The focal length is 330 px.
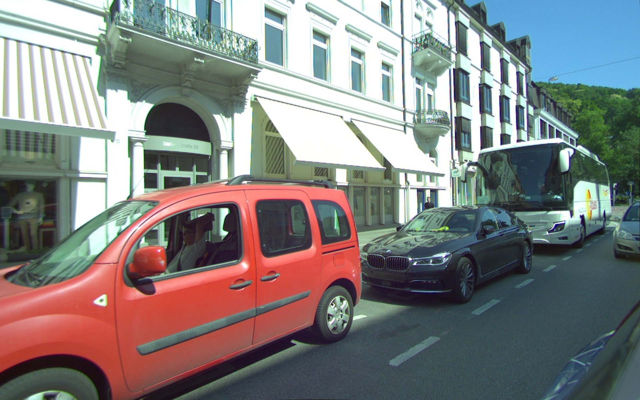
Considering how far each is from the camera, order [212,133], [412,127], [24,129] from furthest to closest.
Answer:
[412,127], [212,133], [24,129]

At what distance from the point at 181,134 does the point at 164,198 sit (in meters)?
8.65

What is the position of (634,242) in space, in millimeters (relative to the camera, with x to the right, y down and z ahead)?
(7804, 1099, 8109)

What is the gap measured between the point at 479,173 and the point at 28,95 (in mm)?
12011

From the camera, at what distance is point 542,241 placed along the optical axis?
953 centimetres

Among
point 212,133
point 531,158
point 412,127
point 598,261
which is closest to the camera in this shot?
point 598,261

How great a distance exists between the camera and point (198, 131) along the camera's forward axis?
1091 cm

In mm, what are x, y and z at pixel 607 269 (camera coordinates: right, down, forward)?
(6316, 1534, 7150)

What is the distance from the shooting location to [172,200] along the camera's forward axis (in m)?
2.65

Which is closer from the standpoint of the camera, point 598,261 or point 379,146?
point 598,261

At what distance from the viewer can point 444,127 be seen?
1888cm

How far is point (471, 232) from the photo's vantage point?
5692 millimetres

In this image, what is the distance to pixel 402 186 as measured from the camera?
17.8 meters

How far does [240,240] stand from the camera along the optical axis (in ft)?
15.2

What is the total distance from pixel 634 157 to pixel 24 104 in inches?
4105

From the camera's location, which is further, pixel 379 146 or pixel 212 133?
pixel 379 146

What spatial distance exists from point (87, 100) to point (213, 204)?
5880 millimetres

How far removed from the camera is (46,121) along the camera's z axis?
5.74 meters

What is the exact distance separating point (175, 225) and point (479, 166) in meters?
10.5

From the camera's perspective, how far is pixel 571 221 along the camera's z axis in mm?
9308

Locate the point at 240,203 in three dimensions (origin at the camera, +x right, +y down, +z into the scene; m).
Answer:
(-0.70, 0.06, 3.07)

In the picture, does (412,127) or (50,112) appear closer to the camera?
(50,112)

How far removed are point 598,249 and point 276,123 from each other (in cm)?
1078
